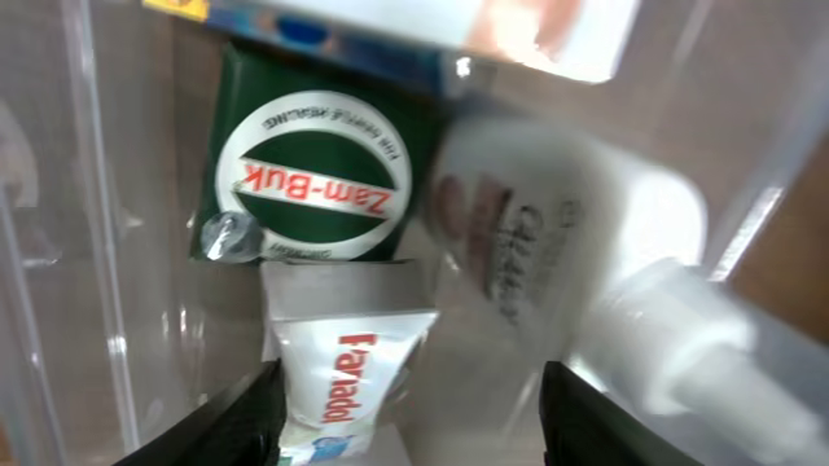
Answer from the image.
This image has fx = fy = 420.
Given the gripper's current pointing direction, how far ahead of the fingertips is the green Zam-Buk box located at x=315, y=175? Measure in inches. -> 1.9 in.
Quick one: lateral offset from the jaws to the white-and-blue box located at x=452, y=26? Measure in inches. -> Right 0.3 in.
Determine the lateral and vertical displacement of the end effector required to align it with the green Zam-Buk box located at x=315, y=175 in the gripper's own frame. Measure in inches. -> Left 1.1 in and up 1.3 in.
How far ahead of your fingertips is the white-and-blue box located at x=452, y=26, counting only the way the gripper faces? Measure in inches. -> 0.3 in.
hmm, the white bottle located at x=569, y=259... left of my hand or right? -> Right.
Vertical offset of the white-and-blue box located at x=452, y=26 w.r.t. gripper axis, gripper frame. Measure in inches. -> Up 2.9 in.
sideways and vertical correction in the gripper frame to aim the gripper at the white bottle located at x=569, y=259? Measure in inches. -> Right 1.3 in and up 1.1 in.
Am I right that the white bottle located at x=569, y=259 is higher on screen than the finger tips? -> Yes.
